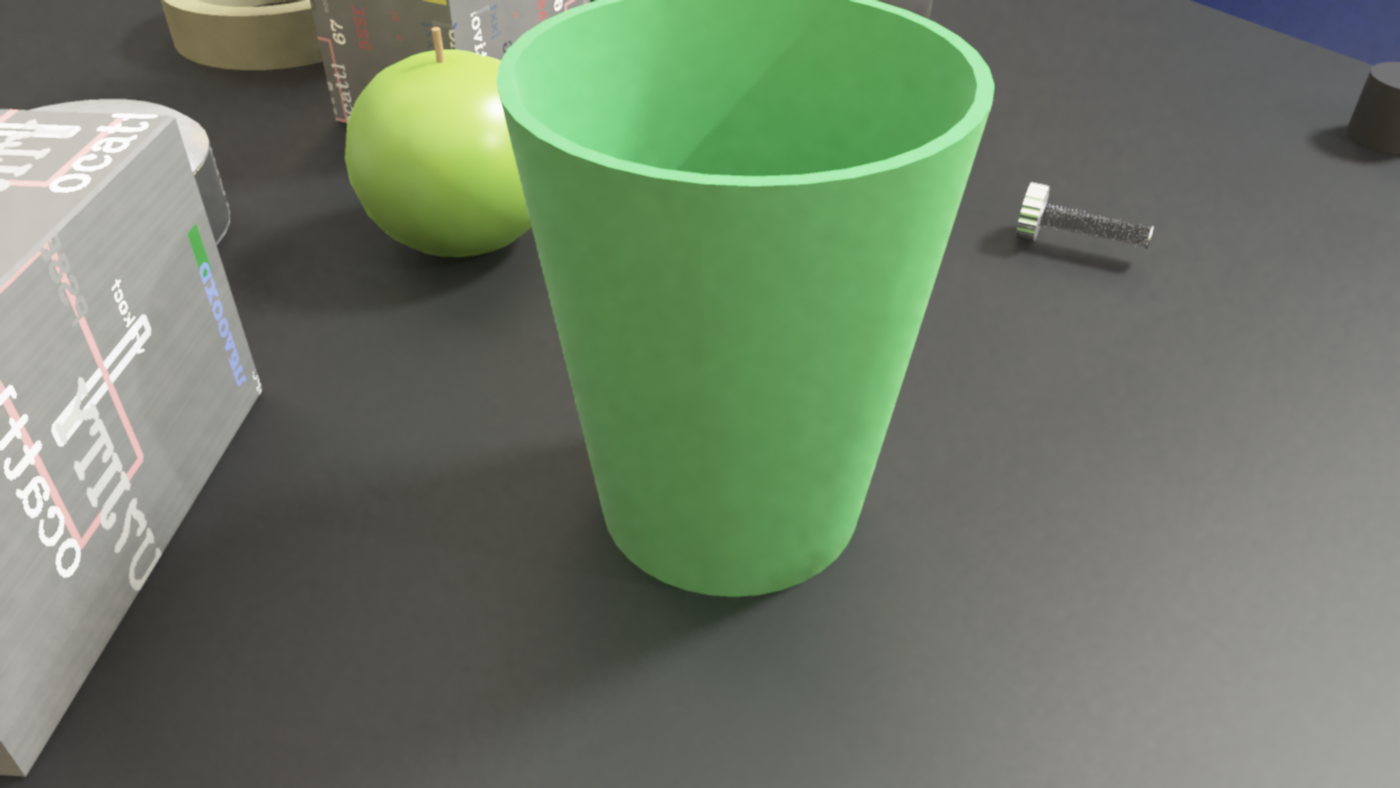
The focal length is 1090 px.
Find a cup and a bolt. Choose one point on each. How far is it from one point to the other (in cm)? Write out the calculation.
Cup: pixel (739, 281), depth ≈ 18.3 cm
Bolt: pixel (1072, 221), depth ≈ 36.3 cm
Gap in the image plane ≈ 12.3 cm
Depth gap = 36.3 - 18.3 = 18.0 cm
Distance = sqrt(gap in the image plane^2 + depth gap^2) = sqrt(12.3^2 + 18.0^2) = 21.8 cm
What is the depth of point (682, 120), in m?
0.252
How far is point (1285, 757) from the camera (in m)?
0.220
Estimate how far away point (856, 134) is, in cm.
24.5
